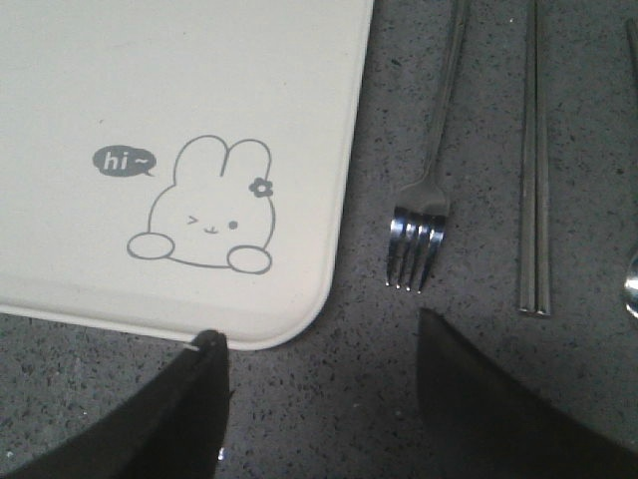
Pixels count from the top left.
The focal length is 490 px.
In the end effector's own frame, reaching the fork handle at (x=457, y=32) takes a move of 8 centimetres right, 8 centimetres up and 20 centimetres forward.
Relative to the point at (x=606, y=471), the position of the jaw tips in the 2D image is higher.
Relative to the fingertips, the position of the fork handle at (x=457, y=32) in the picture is higher.
